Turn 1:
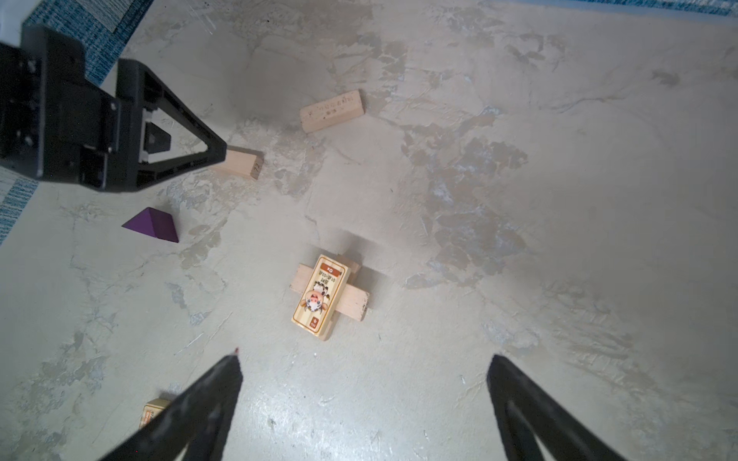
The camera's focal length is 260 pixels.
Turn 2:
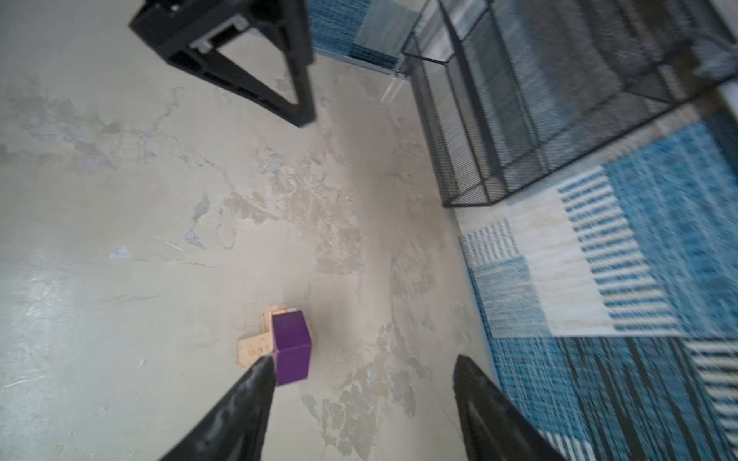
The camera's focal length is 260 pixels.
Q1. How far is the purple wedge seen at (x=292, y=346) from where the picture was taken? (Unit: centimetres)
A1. 21.8 cm.

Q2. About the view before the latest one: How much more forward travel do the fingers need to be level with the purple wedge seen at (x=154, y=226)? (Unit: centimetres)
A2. 20.7 cm.

